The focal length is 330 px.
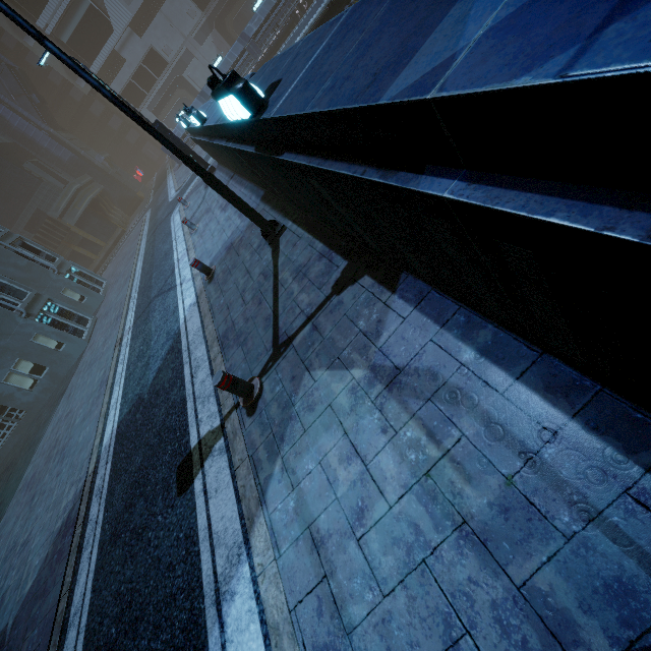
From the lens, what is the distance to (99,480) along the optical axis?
7.22 m

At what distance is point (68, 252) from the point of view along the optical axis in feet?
122

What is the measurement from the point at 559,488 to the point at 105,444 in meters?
9.42

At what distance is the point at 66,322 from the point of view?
17.7 metres

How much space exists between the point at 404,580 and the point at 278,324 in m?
3.62

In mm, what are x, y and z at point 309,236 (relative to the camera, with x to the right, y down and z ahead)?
(-284, -1602, 5859)

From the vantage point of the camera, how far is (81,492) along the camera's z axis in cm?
745

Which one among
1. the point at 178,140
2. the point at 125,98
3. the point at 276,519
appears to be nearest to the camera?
the point at 276,519

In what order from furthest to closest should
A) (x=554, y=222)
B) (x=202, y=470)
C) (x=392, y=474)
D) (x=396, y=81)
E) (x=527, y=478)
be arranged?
(x=202, y=470) > (x=392, y=474) > (x=527, y=478) > (x=396, y=81) > (x=554, y=222)

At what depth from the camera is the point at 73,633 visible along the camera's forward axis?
16.3ft

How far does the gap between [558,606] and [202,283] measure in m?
8.82

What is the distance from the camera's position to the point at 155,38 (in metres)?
44.2

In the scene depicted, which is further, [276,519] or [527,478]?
[276,519]

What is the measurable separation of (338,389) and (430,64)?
2926mm

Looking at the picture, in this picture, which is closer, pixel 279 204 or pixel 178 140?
pixel 279 204

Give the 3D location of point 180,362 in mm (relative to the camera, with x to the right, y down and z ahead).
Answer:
(-3222, 825, 7234)

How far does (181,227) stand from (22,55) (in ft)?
215

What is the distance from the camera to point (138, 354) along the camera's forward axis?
9.85 metres

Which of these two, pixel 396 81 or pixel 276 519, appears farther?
pixel 276 519

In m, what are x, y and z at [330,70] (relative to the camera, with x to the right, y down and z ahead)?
(0.03, -1.85, 2.36)

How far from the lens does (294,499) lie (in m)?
3.33

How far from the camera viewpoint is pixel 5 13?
4.19 metres

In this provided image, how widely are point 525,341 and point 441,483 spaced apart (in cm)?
127
